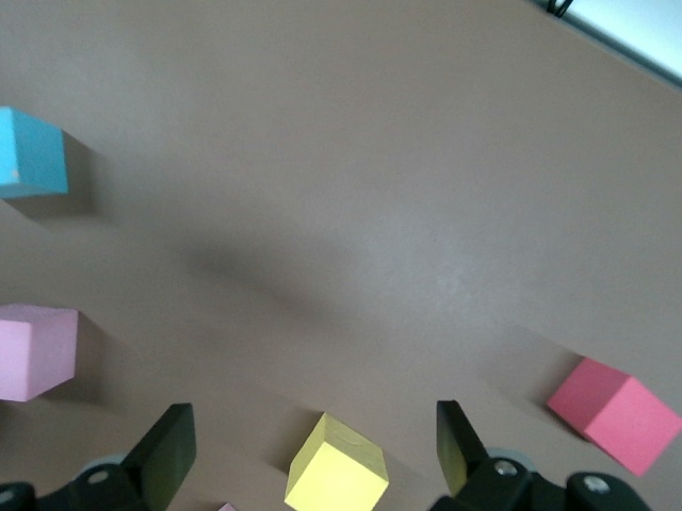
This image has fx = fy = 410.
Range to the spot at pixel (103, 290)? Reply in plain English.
The depth is 14.9 inches.

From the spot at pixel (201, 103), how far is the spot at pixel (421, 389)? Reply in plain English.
Looks like 13.1 inches.

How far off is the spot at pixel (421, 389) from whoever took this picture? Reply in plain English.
Maybe 15.2 inches.

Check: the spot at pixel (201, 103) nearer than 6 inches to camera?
No.

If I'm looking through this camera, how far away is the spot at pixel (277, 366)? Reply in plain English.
15.1 inches from the camera.

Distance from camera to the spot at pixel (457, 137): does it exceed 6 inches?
Yes.

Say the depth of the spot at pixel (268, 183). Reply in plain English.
I'd estimate 14.9 inches.

